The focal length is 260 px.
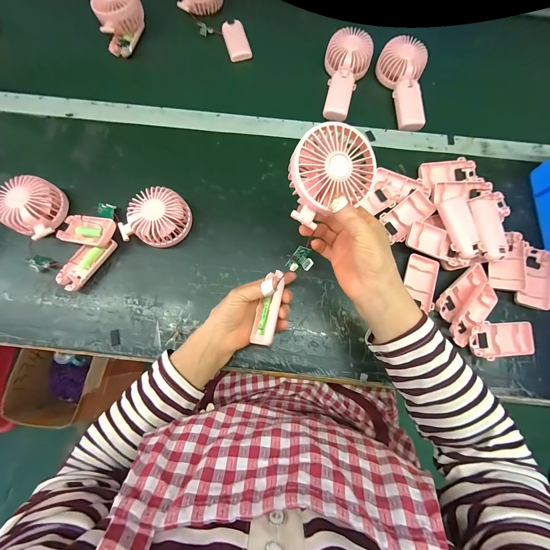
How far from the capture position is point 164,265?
0.40 meters

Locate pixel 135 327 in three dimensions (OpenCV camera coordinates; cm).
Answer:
(-20.4, 7.7, 37.5)

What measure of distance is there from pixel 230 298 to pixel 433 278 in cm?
30.6

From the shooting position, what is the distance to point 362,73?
1.657ft

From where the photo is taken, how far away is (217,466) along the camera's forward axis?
21.5 cm

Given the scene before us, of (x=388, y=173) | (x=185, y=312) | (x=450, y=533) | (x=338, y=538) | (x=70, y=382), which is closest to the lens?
(x=338, y=538)

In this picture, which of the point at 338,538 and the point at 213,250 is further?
the point at 213,250

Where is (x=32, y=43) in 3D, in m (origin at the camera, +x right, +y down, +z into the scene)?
(-0.571, -0.545, 0.604)

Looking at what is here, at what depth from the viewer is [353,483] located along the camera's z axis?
0.20 m

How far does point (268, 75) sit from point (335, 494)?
76.0 centimetres

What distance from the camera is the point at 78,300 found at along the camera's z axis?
0.39m

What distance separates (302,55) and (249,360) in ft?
2.20

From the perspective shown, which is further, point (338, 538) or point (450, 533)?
point (450, 533)

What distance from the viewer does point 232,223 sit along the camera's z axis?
0.42 meters

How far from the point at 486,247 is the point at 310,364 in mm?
306

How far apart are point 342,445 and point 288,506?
81 millimetres

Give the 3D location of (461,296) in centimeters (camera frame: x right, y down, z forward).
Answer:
(27.5, 3.2, 37.8)

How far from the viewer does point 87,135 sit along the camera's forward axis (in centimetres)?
45.9

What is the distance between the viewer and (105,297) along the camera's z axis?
15.28 inches

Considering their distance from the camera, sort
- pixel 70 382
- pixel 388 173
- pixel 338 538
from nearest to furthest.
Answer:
pixel 338 538 < pixel 388 173 < pixel 70 382

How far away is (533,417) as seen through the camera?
3.029 ft

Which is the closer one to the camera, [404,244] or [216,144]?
[404,244]

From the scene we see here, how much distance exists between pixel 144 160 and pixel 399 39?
0.52 meters
